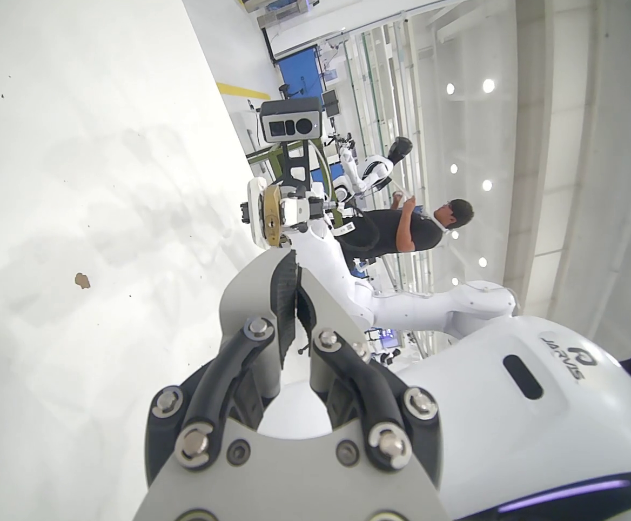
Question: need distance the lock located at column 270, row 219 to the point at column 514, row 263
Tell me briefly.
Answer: Around 570.1 centimeters, point to point.

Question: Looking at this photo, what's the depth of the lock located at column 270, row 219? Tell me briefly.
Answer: Maybe 20.9 centimeters.

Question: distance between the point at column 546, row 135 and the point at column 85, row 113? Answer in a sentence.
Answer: My estimate is 453.8 centimeters.

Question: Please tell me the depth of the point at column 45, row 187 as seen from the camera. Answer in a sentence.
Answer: It's roughly 18.2 centimeters from the lens.

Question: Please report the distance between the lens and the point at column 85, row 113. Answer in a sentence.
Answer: It's about 23.3 centimeters away.

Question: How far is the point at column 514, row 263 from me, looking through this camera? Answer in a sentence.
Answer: Its depth is about 465.2 centimeters.

